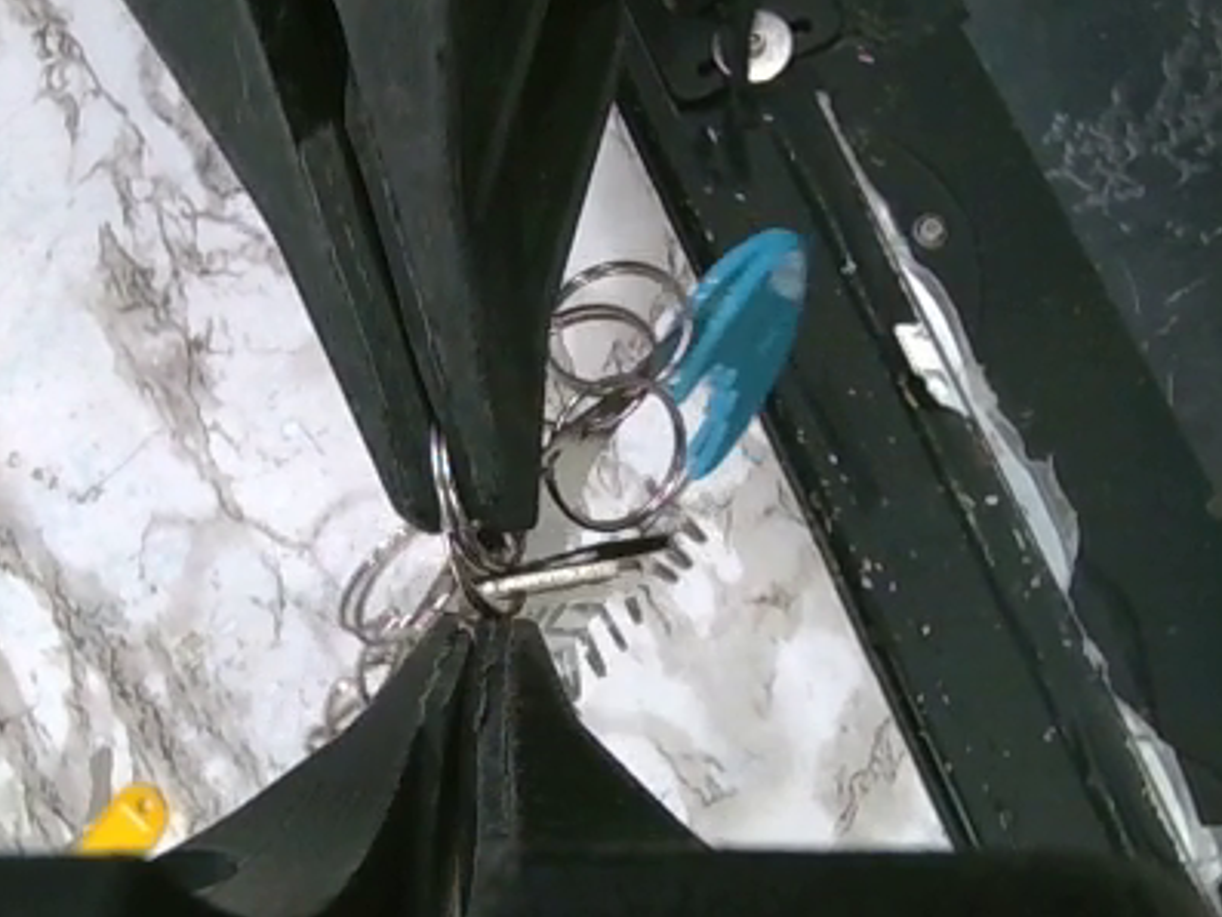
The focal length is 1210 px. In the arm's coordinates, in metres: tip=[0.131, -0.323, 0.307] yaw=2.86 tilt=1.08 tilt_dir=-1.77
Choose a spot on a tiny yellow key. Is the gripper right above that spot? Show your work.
Tiny yellow key: at (133, 820)
Where the gripper would land: (639, 710)
Offset right in the image ≈ -0.186 m
Offset up in the image ≈ -0.039 m
Image right, in the arm's axes = (cos(yaw), sin(yaw)) = (cos(2.86), sin(2.86)) = (-0.961, 0.278)
Image up, in the arm's axes = (-sin(yaw), cos(yaw)) = (-0.278, -0.961)
Move = offset right * image right + offset up * image up = -0.186 * (-0.961, 0.278) + (-0.039) * (-0.278, -0.961) = (0.190, -0.014) m
Target = tip + move = (0.131, -0.323) + (0.190, -0.014) = (0.321, -0.337) m
Length of the move = sqrt(0.190^2 + (-0.014)^2) = 0.191 m
Lined up (within 0.02 m)? 0.191 >= 0.02, so no
